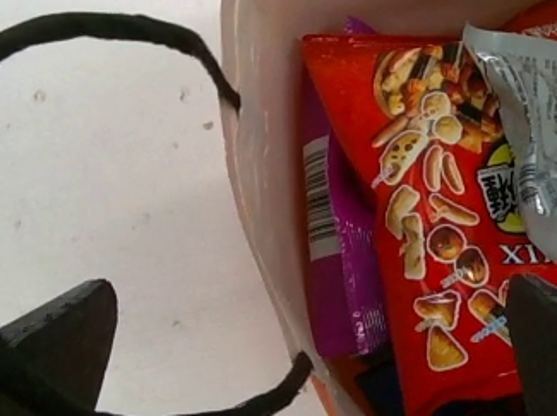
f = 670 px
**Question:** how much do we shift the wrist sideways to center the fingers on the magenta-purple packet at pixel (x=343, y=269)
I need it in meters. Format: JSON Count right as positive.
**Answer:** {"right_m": 0.007}

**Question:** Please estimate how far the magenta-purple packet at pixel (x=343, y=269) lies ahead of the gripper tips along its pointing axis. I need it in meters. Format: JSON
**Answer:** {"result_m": 0.046}

